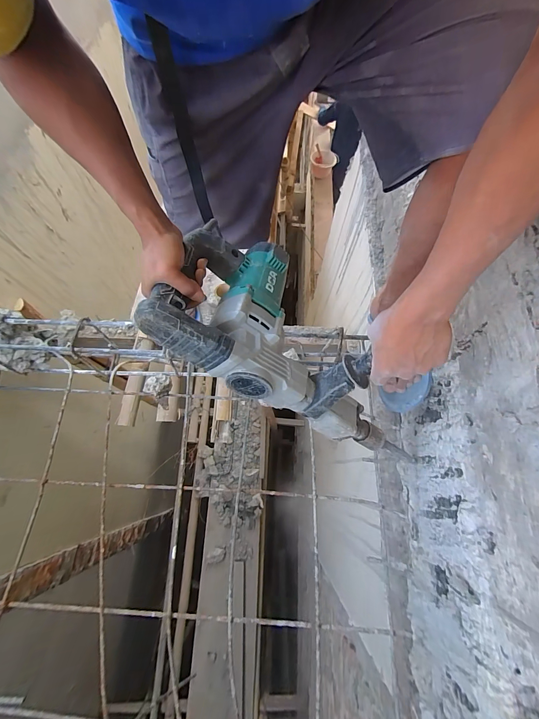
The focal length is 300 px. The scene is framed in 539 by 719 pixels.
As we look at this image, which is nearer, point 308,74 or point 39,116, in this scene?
point 39,116

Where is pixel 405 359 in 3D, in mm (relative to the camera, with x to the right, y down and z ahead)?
(158, -3, 352)

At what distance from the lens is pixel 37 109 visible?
280mm

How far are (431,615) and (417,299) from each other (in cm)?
55.7

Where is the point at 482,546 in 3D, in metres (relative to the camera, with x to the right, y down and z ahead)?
(0.286, 0.248, 0.433)

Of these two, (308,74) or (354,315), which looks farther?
(354,315)

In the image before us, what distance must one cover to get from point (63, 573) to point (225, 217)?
6.500 ft

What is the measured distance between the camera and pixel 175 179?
533 mm

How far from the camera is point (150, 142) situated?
0.479 m

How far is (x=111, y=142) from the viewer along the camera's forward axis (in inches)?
12.51

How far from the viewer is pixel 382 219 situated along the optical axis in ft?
2.963

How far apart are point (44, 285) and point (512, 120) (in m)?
1.562

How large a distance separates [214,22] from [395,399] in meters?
0.598

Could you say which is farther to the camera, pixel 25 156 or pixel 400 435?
pixel 25 156

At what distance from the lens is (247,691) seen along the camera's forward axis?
2.072m

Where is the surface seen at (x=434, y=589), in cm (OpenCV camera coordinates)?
(27.7, 38.3, 54.6)

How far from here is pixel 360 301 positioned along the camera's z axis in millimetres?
1071

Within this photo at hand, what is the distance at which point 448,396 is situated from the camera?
545 millimetres

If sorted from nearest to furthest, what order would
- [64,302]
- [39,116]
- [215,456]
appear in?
[39,116] → [64,302] → [215,456]

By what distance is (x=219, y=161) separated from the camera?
0.474 metres

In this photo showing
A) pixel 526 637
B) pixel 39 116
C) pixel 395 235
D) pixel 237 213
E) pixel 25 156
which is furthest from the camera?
pixel 25 156

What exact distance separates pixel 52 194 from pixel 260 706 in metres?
3.139

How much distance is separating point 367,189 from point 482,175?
91.8 centimetres
